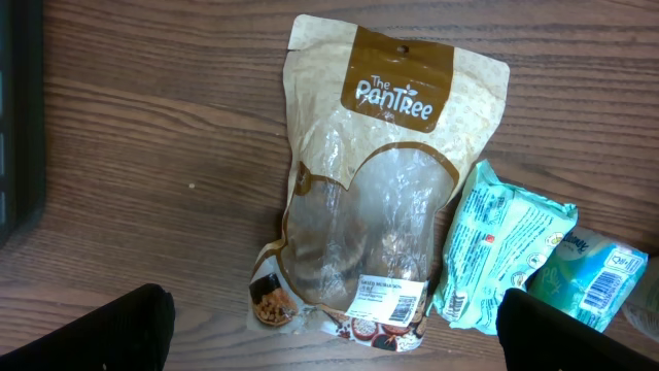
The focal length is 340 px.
### Keeping the teal packet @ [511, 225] where it is, which way must the white printed label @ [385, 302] be moved to reach it, right or left?
A) right B) left
A

### When the teal packet is moved to the white printed label, is the motion up or down in the image?
A) down B) up
A

### Picture the gripper moving 5 centimeters forward the way it points: would its fingertips end up past the white printed label?
A) Yes B) No
B

